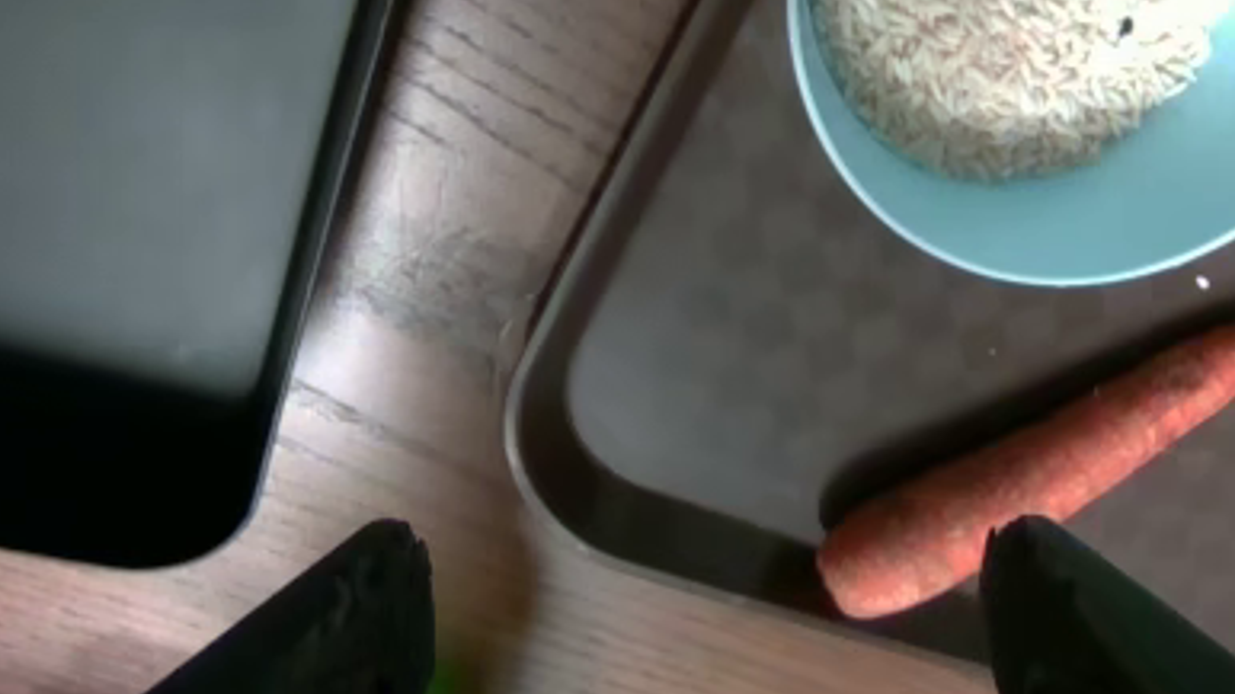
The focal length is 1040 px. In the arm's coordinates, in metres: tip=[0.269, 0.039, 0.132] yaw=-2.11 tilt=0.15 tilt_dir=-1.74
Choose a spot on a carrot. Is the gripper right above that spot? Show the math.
Carrot: at (900, 551)
Going straight down, the gripper lands at: (603, 103)
Error right in the picture ≈ 0.067 m
Error up in the picture ≈ -0.108 m
Picture right, in the arm's axes = (cos(yaw), sin(yaw)) = (cos(-2.11), sin(-2.11)) = (-0.513, -0.858)
Picture up, in the arm's axes = (-sin(yaw), cos(yaw)) = (0.858, -0.513)
Move = error right · picture right + error up · picture up = 0.067 · (-0.513, -0.858) + (-0.108) · (0.858, -0.513) = (-0.127, -0.002) m
Goal = tip + move = (0.269, 0.039) + (-0.127, -0.002) = (0.142, 0.037) m
Distance to move = √((-0.127)² + (-0.002)²) = 0.127 m
Lined up (within 0.02 m)? 0.127 ≥ 0.02, so no
